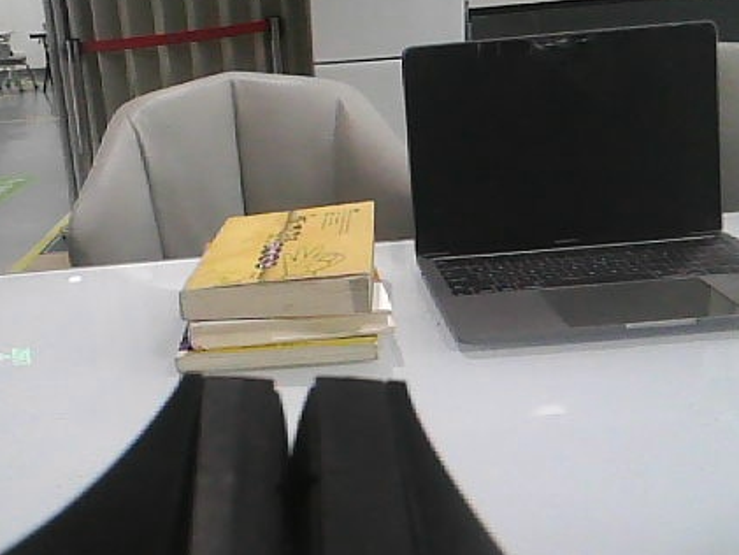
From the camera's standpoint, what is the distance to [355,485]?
0.301 feet

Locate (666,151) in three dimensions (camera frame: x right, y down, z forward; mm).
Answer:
(285, -122, 861)

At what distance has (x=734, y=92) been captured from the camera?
44.76 inches

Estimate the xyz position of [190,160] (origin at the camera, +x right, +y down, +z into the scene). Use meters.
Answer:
(-0.248, -0.162, 1.171)

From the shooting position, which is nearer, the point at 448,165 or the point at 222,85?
the point at 448,165

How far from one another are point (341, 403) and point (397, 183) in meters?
1.04

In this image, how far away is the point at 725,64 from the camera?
1154 mm

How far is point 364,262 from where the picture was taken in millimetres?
656

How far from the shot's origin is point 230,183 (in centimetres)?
120.3

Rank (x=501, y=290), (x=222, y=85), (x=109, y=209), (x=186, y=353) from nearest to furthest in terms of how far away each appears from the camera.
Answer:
(x=186, y=353) → (x=501, y=290) → (x=109, y=209) → (x=222, y=85)

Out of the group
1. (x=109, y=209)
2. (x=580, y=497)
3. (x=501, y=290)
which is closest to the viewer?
(x=580, y=497)

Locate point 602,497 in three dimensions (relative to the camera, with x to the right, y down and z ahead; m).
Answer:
(0.123, 0.117, 0.480)

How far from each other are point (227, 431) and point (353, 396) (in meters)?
0.02

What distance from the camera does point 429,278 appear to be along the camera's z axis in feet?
2.61

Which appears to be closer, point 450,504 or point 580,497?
point 450,504

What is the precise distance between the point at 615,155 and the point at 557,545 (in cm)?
50.4

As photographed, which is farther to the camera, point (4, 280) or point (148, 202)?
point (148, 202)

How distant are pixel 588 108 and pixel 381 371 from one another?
36.9 centimetres

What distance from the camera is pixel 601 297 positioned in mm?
730

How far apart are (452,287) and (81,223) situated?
52.1 cm

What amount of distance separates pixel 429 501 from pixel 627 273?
0.72 metres

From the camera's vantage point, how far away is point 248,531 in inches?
3.41

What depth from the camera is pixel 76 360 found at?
68.4 centimetres
